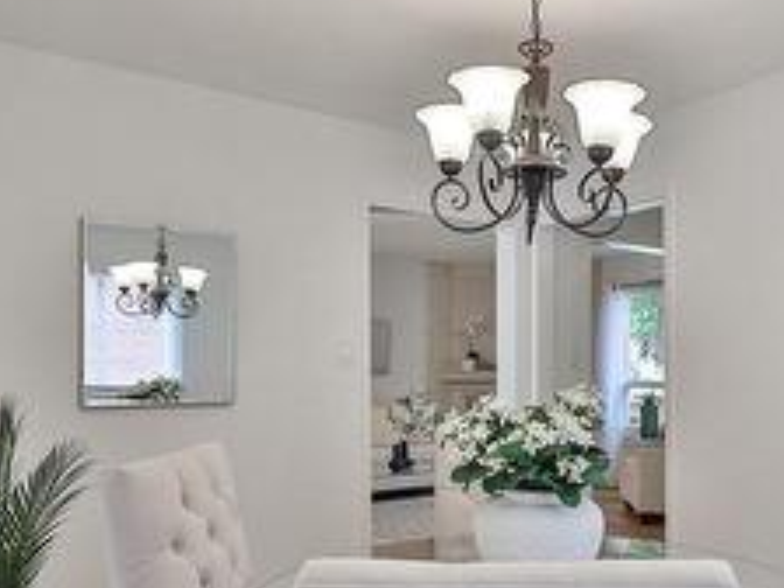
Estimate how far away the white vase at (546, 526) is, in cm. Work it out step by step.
Opposite edges: (471, 526), (605, 526)
Physical span ~ 31.0 cm
Span in pixels = 605 - 471 = 134 px
Focal length ~ 760 px
Distance = focal length * physical span / span in pixels = 760 * 31.0 / 134 = 175.8 cm
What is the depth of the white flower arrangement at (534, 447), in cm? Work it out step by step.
Opposite edges: (439, 447), (605, 447)
Physical span ~ 38.5 cm
Span in pixels = 605 - 439 = 166 px
Distance = focal length * physical span / span in pixels = 760 * 38.5 / 166 = 176.3 cm
